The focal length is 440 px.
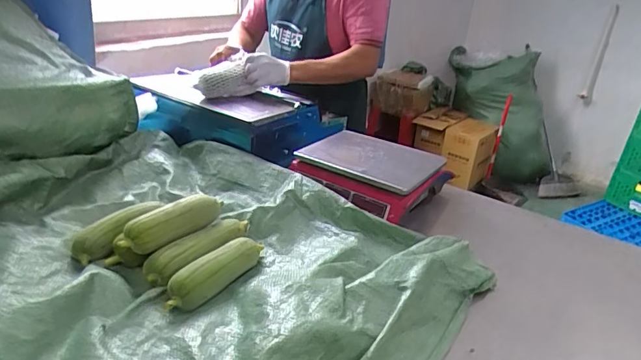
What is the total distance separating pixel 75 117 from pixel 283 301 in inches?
27.46

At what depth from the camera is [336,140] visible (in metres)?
1.13

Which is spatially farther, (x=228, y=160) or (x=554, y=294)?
(x=228, y=160)

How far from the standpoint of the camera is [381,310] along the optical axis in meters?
0.66

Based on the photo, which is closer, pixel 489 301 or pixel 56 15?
pixel 489 301

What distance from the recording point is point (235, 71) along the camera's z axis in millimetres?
1255

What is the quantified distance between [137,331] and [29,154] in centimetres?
52.2

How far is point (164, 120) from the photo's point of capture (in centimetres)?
129.3

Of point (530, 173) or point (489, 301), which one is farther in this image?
point (530, 173)

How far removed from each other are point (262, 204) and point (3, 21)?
74.8cm

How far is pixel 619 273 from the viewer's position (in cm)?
84.1

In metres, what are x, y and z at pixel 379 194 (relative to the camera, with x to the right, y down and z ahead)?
(0.123, 0.031, 0.921)

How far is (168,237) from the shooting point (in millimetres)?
750

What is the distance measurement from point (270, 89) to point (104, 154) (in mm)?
482

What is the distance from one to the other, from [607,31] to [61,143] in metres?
2.58

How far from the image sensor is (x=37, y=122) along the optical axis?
0.94 m

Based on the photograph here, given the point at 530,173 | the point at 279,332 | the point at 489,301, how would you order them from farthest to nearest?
the point at 530,173 → the point at 489,301 → the point at 279,332

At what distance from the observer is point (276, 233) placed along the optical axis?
89.5cm

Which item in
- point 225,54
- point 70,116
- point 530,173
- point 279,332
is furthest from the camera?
point 530,173

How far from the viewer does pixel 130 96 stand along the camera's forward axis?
115.4cm

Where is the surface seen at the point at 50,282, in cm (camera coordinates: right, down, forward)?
(-41.7, 15.8, 68.2)

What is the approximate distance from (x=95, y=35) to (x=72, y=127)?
683 millimetres

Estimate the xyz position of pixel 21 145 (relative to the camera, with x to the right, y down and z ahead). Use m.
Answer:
(-0.616, -0.070, 0.907)
